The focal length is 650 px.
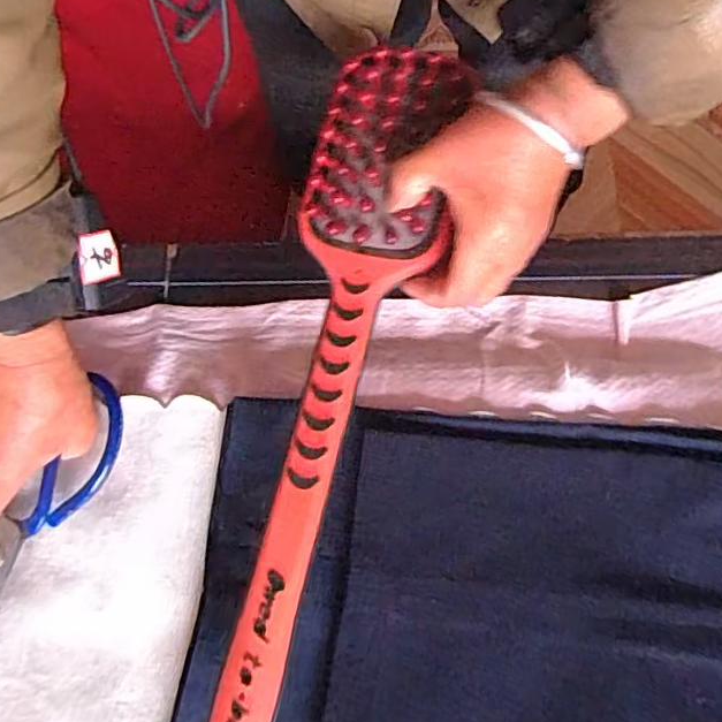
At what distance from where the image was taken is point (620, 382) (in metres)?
0.41

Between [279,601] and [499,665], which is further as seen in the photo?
[499,665]

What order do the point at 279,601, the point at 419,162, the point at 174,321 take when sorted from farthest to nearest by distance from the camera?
the point at 174,321, the point at 279,601, the point at 419,162

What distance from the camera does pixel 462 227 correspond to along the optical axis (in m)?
0.31

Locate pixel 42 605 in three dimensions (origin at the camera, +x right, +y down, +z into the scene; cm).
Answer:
(-18.8, 13.8, 42.0)

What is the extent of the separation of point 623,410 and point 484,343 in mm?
95

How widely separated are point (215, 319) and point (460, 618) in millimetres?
243

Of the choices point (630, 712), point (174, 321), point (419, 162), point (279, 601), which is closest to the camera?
point (419, 162)

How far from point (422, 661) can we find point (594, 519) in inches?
5.01

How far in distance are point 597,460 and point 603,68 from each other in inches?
9.14

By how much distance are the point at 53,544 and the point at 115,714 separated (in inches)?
3.97

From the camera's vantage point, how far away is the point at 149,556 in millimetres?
416

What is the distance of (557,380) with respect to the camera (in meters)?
0.41

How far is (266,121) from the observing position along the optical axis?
0.72 meters

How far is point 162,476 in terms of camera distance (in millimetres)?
423

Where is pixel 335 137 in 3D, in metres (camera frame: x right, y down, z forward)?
(-0.014, -0.128, 0.349)

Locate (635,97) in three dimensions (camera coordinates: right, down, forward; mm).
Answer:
(123, -118, 268)

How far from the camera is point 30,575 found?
42.5cm

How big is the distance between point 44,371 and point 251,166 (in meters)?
0.43

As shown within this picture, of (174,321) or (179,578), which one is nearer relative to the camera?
(179,578)

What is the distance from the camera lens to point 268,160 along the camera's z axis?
2.412 feet

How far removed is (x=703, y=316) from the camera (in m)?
0.45

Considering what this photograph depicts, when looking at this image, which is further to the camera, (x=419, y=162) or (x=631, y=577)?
(x=631, y=577)
